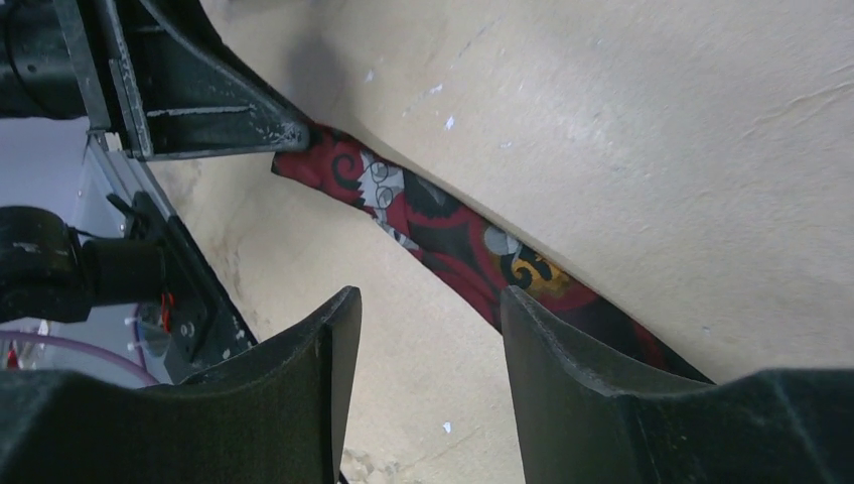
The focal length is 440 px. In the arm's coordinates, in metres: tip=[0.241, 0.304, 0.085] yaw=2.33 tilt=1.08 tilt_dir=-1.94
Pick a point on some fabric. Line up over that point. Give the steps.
Fabric: pixel (472, 254)
Where the gripper would land: (529, 284)
Error right in the picture: about -0.024 m
Error up in the picture: about 0.014 m
Picture right, in the arm's axes = (cos(yaw), sin(yaw)) = (cos(2.33), sin(2.33)) = (-0.688, 0.725)
Picture up, in the arm's axes = (-sin(yaw), cos(yaw)) = (-0.725, -0.688)
Move = error right * picture right + error up * picture up = -0.024 * (-0.688, 0.725) + 0.014 * (-0.725, -0.688) = (0.006, -0.027) m
Goal = tip + move = (0.241, 0.304) + (0.006, -0.027) = (0.247, 0.277) m
Length of the move = sqrt(0.006^2 + (-0.027)^2) = 0.028 m
Lined up before moving (within 0.02 m)? 0.028 >= 0.02, so no
